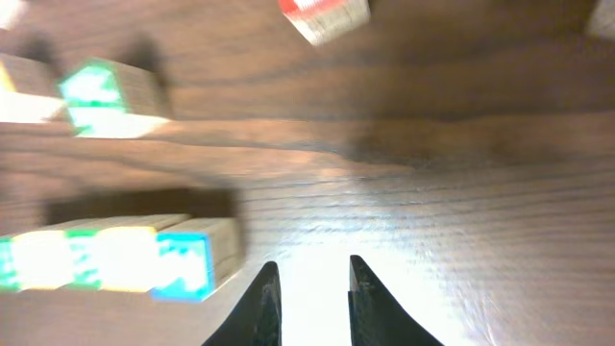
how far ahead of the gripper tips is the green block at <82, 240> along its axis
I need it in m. Estimated 0.058 m.
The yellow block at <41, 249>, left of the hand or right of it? Left, I think.
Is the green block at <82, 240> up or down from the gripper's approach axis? For pointing at the green block at <82, 240>, the required vertical shift in the end effector's frame is down.
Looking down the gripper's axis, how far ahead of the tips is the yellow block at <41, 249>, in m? Something like 0.064 m.
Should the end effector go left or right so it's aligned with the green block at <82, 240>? The green block at <82, 240>? left.
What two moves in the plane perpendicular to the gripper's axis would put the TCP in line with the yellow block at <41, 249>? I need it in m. It's 0.145 m to the left and 0.038 m down.
